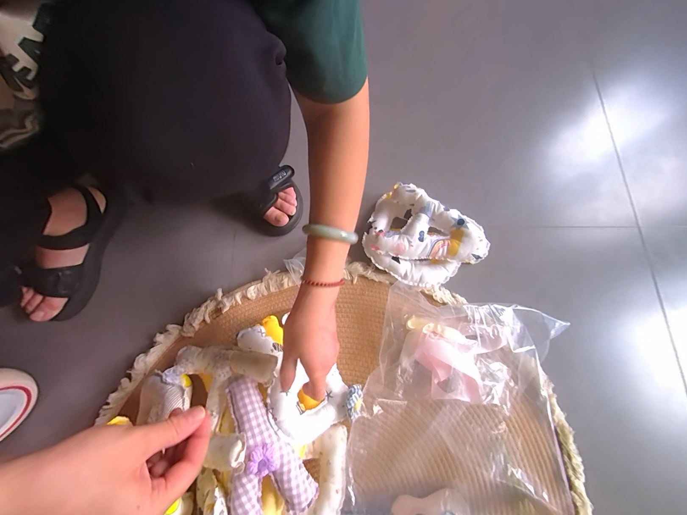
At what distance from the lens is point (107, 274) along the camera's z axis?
0.56 meters

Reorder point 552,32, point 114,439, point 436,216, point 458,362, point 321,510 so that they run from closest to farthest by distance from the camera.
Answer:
point 114,439
point 321,510
point 458,362
point 436,216
point 552,32

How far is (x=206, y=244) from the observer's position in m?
0.57

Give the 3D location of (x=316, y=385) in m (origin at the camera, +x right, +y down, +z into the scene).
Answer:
(-0.033, 0.160, 0.365)

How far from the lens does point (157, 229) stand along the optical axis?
22.72 inches

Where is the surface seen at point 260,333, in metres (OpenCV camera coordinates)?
(-0.133, 0.123, 0.469)

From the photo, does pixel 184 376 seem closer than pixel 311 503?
No

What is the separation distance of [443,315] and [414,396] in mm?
150

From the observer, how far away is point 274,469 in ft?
1.25

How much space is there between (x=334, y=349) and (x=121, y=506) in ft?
0.77

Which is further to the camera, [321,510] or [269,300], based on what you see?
[269,300]

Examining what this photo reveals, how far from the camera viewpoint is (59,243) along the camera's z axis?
1.566 ft

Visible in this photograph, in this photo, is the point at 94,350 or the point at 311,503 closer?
the point at 311,503

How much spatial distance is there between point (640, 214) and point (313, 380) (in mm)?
747

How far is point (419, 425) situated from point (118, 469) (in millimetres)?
418

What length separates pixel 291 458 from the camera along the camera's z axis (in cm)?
39.9

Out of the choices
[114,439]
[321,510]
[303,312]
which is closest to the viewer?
[114,439]

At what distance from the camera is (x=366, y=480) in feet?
1.48

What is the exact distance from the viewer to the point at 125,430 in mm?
216

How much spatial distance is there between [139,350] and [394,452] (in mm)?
469

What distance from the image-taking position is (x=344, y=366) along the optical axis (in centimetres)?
50.8

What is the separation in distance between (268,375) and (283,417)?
6.6cm

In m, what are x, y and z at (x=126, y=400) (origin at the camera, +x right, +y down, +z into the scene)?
(-0.362, 0.239, 0.488)
